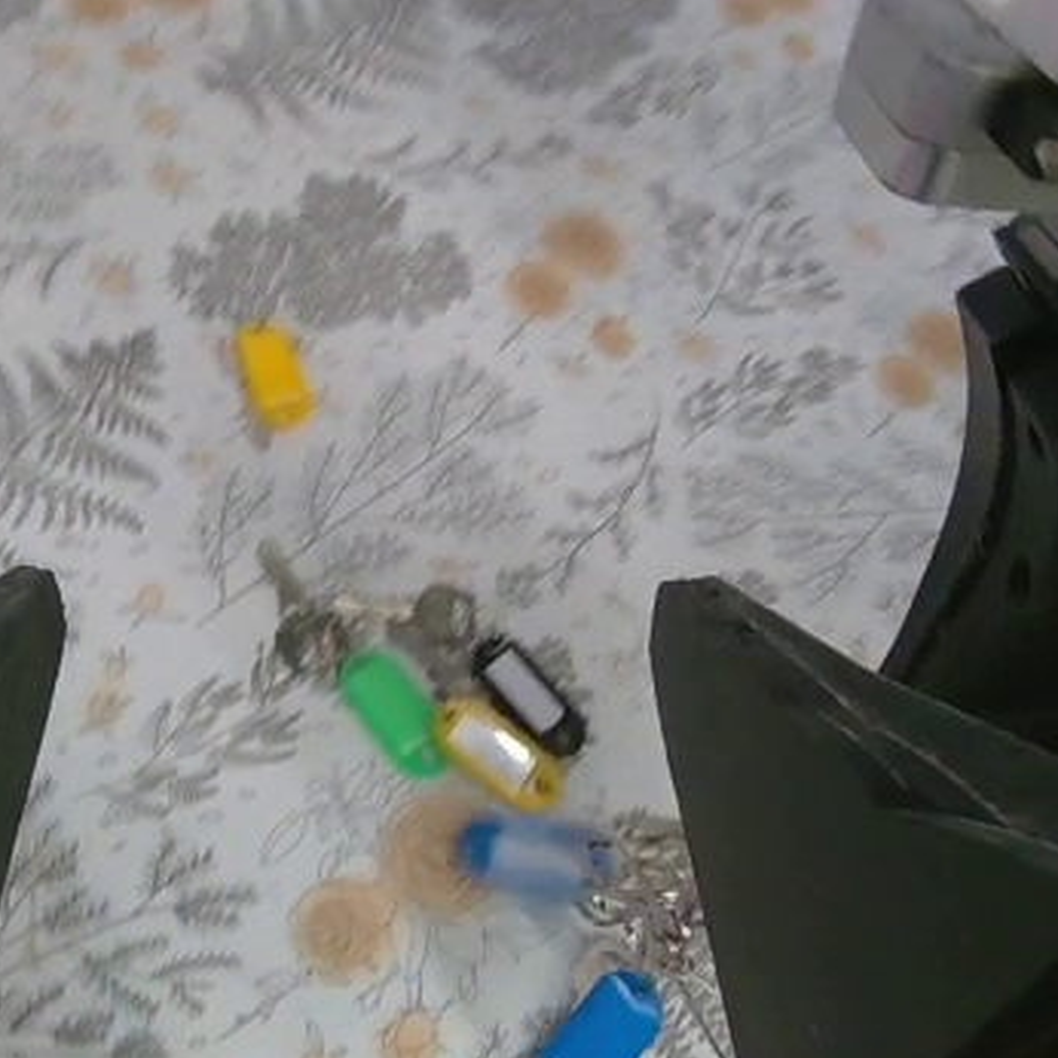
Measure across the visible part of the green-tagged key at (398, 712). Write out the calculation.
Actual size ≈ 4.8 cm
Edge pixels: (355, 652), (439, 769)
Size in the image = √((439 − 355)² + (769 − 652)²) = 144 px
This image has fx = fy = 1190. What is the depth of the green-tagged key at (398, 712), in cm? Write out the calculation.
Distance from the camera = focal length × actual size ÷ size in the image = 1190 × 4.8 ÷ 144 = 39.7 cm
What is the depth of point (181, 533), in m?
0.420
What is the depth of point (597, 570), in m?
0.450
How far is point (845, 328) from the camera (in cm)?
55.4
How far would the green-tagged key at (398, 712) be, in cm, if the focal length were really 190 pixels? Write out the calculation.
Distance from the camera = focal length × actual size ÷ size in the image = 190 × 4.8 ÷ 144 = 6.3 cm
